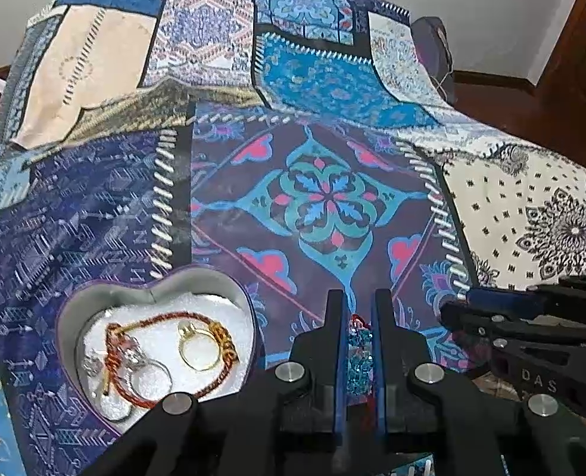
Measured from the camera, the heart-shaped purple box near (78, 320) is 6.2 in away.
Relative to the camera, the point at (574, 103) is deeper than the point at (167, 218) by 47.2 in.
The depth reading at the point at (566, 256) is 9.3 in.
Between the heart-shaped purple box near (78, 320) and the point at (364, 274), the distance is 6.8 in.
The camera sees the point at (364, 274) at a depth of 9.1 in.
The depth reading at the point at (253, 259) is 8.8 in.
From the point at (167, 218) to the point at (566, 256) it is 11.8 in.
